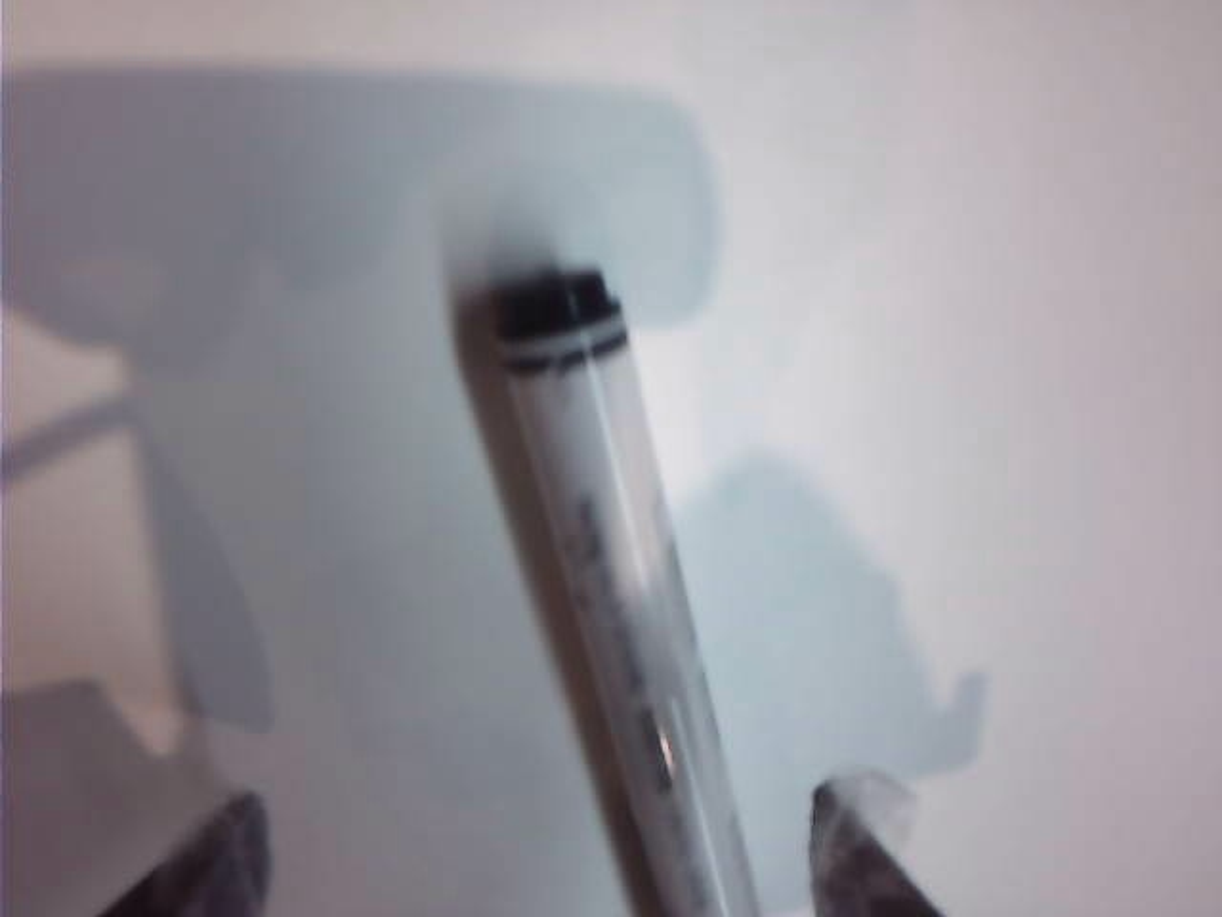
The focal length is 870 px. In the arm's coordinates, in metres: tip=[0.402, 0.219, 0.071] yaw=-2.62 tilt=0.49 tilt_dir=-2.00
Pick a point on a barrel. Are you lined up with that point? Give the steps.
Barrel: at (611, 595)
Spot straight below the gripper: (480, 669)
Gap right in the image ≈ 0.016 m
Gap up in the image ≈ 0.013 m
Image right, in the arm's axes = (cos(yaw), sin(yaw)) = (cos(-2.62), sin(-2.62)) = (-0.867, -0.498)
Image up, in the arm's axes = (-sin(yaw), cos(yaw)) = (0.498, -0.867)
Move = gap right × image right + gap up × image up = 0.016 × (-0.867, -0.498) + 0.013 × (0.498, -0.867) = (-0.007, -0.019) m
New position = tip + move = (0.402, 0.219) + (-0.007, -0.019) = (0.395, 0.200) m
Distance to move = √((-0.007)² + (-0.019)²) = 0.02025 m
Lined up (within 0.02 m)? 0.02025 ≥ 0.02, so no
